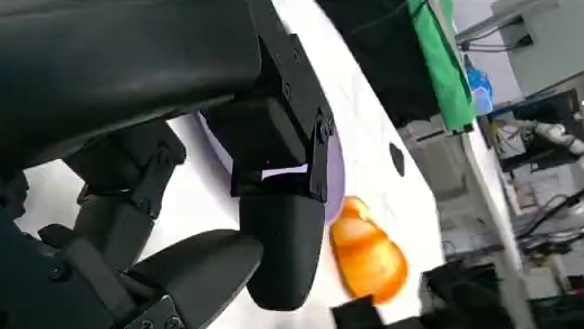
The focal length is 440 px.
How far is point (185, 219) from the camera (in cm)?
25.0
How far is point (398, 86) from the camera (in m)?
0.943
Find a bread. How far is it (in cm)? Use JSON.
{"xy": [367, 254], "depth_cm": 38.4}
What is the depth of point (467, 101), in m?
0.948
